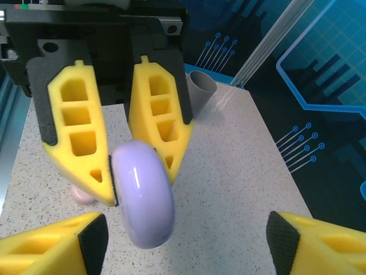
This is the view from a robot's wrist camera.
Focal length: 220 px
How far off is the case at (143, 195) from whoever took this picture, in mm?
85 millimetres

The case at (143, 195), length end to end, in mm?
45 millimetres

